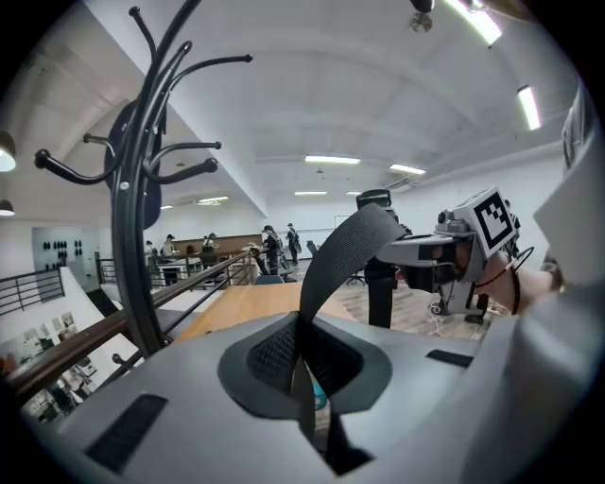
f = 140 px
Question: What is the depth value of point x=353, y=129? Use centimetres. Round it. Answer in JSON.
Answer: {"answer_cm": 263}

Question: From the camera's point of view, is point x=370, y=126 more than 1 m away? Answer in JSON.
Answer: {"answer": true}

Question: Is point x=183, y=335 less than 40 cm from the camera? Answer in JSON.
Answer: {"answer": false}

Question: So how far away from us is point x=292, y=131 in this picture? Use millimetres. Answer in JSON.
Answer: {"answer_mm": 2671}

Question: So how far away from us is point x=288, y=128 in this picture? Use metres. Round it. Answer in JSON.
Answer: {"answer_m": 2.55}

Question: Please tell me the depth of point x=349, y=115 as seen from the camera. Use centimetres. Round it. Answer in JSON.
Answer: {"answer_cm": 223}

